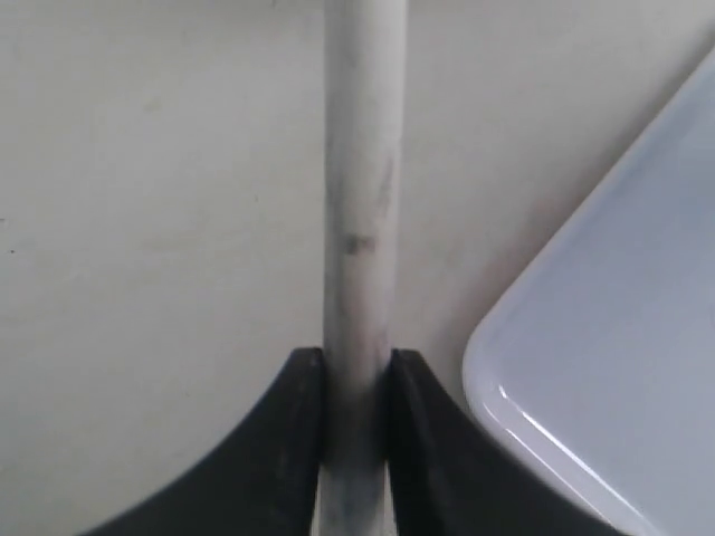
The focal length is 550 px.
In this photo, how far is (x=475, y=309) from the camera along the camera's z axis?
25.4cm

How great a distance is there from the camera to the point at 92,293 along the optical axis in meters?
0.259

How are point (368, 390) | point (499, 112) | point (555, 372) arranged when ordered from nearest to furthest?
point (368, 390) → point (555, 372) → point (499, 112)

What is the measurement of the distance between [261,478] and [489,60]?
0.247m

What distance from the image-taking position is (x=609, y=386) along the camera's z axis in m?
0.246

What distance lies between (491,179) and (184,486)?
0.221 m

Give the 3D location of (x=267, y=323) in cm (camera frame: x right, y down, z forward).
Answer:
(-4.1, 3.7, 25.5)

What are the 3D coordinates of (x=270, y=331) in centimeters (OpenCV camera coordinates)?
(-3.9, 4.1, 25.4)

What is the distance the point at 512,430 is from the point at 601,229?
0.100 meters

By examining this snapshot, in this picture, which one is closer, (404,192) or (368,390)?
(368,390)

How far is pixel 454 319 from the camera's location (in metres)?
0.253

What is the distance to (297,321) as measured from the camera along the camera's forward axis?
0.255 m

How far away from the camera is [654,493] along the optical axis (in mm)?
240

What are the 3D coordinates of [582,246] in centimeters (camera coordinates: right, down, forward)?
(10.5, 0.2, 25.5)

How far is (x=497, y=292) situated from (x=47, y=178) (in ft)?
0.726

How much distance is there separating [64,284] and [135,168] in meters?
0.064

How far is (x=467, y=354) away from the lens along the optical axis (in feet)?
0.805

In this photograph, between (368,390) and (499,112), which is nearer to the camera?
(368,390)

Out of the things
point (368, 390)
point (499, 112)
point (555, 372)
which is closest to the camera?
point (368, 390)

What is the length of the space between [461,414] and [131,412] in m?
0.205

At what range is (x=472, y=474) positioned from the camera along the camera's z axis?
72 millimetres

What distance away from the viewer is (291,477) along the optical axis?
2.78 inches

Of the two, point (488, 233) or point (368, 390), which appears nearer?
point (368, 390)
